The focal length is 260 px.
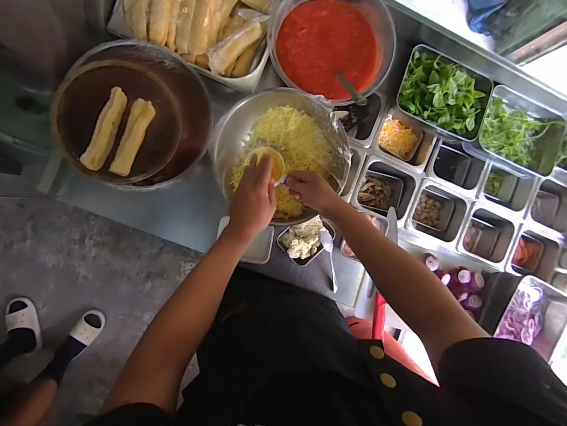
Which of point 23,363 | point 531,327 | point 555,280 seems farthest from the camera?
point 23,363

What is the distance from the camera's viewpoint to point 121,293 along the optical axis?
1.44m

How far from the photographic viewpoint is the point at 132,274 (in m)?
1.43

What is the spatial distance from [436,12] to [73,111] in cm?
203.6

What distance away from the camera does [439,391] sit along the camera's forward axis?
253 millimetres

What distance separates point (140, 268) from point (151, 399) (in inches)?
49.76

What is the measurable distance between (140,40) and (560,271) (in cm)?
132.0

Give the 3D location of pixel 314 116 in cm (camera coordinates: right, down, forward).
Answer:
(7.4, -23.1, 63.1)

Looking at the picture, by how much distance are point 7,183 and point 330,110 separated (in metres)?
1.85

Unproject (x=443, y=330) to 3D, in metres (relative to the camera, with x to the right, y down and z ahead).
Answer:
(0.229, 0.168, 0.378)

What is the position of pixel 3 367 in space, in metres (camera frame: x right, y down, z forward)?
(-1.260, 0.696, 1.187)

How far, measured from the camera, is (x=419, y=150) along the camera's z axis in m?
0.79

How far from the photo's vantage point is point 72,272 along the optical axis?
4.463 feet

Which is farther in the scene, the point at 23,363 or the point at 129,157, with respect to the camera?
the point at 23,363

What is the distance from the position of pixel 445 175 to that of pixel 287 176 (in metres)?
0.61

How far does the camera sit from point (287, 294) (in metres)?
0.63

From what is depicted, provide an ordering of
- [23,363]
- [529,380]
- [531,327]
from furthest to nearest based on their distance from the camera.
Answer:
[23,363]
[531,327]
[529,380]

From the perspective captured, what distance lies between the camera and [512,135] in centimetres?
76.9

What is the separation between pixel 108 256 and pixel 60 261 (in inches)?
10.09

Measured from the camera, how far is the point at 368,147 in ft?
2.42

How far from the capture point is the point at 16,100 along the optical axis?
0.99 metres

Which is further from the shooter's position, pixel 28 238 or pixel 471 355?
pixel 28 238

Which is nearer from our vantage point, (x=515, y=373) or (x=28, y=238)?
(x=515, y=373)
